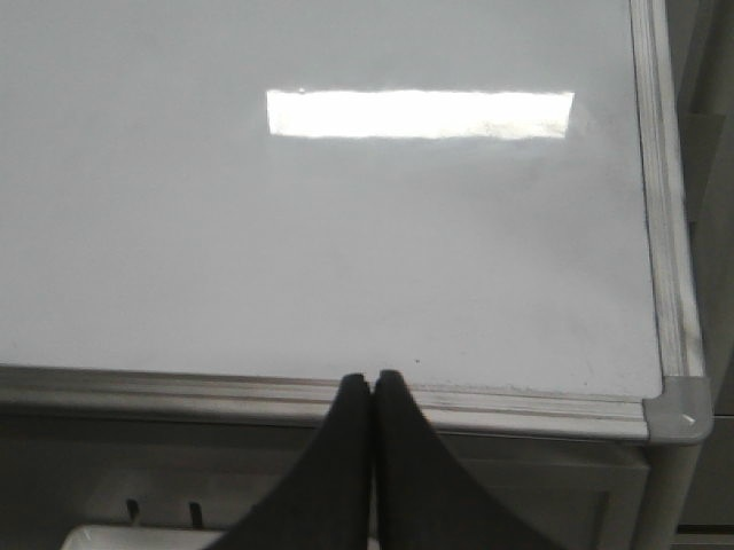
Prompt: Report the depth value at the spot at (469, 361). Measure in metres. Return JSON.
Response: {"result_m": 0.274}

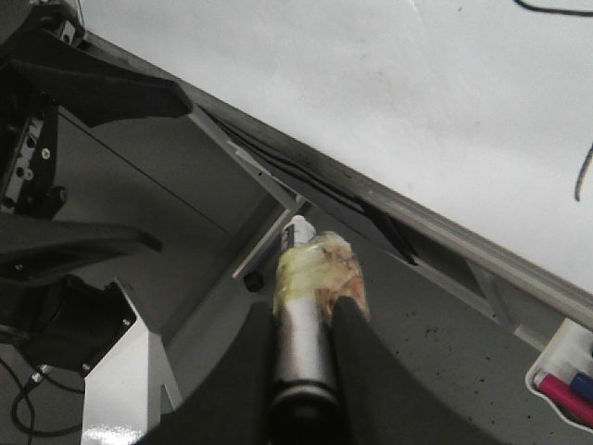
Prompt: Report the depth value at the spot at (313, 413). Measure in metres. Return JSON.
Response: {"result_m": 0.081}

